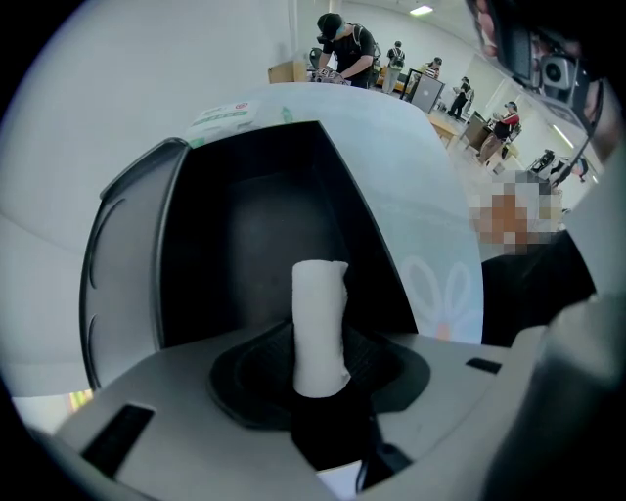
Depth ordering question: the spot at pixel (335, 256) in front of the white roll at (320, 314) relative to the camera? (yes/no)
No

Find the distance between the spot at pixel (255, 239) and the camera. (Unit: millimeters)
Looking through the camera, the spot at pixel (255, 239) is about 129 millimeters away.

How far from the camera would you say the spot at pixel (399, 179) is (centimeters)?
The range from the camera to the spot at pixel (399, 179) is 16.3 centimeters.

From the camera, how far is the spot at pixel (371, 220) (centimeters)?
In camera coordinates, the spot at pixel (371, 220) has a depth of 8.1 centimeters.

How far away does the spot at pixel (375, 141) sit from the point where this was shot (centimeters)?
Relative to the camera, the spot at pixel (375, 141) sits at a depth of 19.0 centimeters.

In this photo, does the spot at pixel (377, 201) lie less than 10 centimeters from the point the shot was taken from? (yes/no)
No

